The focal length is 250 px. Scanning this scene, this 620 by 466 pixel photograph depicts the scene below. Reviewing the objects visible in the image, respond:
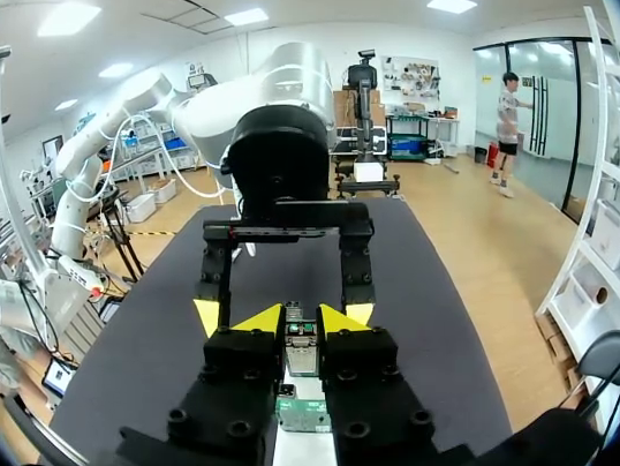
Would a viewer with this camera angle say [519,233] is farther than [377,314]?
Yes

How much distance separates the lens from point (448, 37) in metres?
2.624

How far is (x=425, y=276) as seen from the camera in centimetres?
42.4

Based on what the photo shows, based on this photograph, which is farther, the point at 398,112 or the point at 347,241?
the point at 398,112

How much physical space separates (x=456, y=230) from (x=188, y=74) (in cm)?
470.2

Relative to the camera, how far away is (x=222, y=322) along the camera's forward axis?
0.166 m

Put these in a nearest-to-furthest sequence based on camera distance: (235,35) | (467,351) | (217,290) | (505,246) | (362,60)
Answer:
(217,290)
(467,351)
(505,246)
(362,60)
(235,35)

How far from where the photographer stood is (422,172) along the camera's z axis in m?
3.056

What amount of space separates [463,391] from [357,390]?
0.930ft

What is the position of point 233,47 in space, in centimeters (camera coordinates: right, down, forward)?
(-129.4, -307.1, 304.8)

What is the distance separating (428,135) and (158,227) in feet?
13.769

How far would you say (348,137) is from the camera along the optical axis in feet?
10.551

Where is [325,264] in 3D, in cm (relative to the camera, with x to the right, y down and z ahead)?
(3.1, 6.5, 49.2)

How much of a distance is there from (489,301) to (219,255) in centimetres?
156.8

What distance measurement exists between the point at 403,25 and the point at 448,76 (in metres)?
1.167

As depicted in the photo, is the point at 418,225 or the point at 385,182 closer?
the point at 418,225

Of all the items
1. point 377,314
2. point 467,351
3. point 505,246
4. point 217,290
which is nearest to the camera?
point 217,290

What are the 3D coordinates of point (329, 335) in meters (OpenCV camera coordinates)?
(0.008, 0.043, 0.096)

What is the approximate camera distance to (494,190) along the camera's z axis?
2.388 metres

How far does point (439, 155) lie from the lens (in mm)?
3383

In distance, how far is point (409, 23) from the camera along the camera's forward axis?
261.2 centimetres

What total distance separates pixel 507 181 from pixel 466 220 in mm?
1690

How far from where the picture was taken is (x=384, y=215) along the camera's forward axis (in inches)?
25.19
